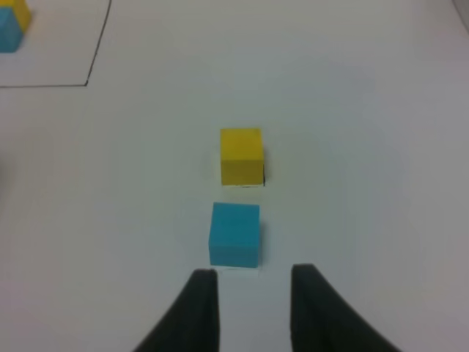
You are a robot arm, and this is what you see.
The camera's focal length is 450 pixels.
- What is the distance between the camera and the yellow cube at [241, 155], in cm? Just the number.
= 41.8
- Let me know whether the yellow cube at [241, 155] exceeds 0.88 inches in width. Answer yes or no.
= yes
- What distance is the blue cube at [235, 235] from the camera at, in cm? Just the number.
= 36.6
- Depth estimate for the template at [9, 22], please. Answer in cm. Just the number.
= 57.5
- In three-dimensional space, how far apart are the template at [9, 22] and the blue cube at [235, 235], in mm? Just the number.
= 433
